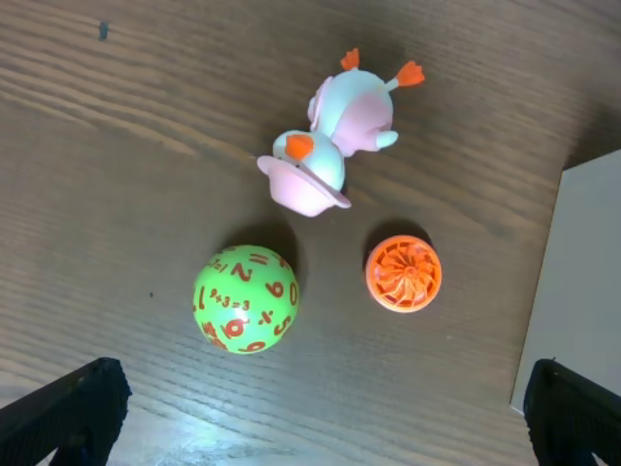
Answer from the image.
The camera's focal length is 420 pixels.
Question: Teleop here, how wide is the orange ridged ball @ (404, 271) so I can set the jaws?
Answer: 0.052 m

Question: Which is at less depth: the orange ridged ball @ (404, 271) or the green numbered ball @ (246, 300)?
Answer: The green numbered ball

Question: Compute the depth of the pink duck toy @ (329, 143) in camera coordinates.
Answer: 0.266 m

